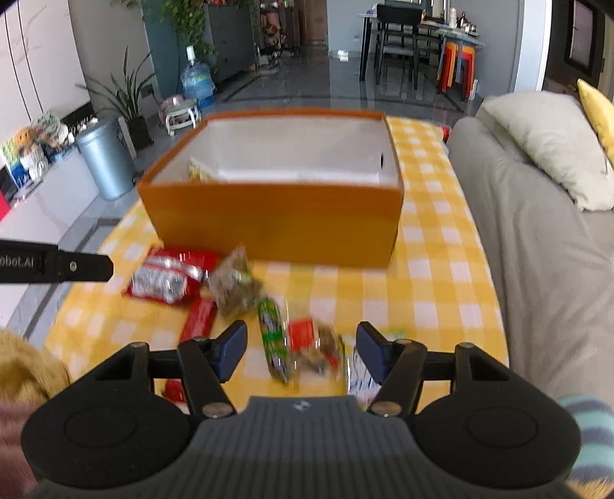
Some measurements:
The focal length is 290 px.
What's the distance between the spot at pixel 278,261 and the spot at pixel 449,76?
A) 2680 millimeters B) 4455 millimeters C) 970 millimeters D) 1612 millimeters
A
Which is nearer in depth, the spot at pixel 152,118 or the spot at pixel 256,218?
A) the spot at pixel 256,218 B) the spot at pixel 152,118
A
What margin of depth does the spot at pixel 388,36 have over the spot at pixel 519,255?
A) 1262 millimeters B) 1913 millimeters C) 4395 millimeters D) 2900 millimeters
B
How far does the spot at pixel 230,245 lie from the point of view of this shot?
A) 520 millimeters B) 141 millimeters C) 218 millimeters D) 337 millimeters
D
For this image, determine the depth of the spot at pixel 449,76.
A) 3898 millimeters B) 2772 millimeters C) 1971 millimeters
C
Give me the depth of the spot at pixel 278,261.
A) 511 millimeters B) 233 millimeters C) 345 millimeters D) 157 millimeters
C
